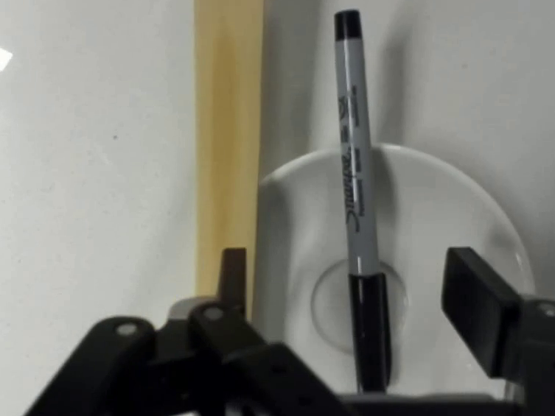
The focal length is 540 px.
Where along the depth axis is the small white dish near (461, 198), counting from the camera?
19.7 cm
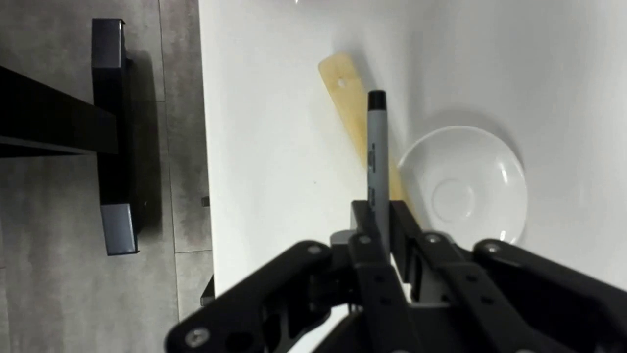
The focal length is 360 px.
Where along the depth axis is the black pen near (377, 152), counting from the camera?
16.5 cm
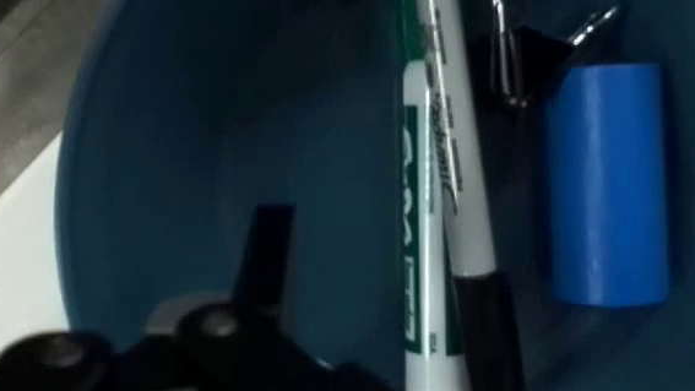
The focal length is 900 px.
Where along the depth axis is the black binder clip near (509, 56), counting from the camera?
20.5 cm
